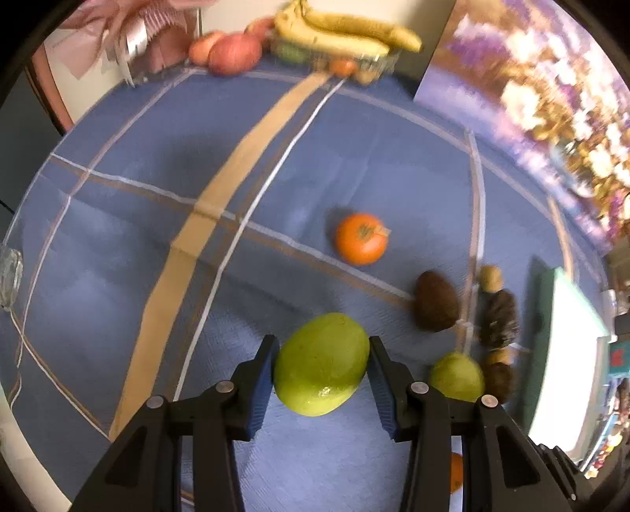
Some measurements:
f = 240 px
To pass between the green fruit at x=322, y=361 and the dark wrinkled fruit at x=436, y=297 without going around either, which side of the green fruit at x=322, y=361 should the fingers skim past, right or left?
Right.
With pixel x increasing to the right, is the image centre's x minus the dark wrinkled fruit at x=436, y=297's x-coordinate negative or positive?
Negative.
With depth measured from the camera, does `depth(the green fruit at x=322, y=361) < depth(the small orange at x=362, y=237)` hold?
Yes.
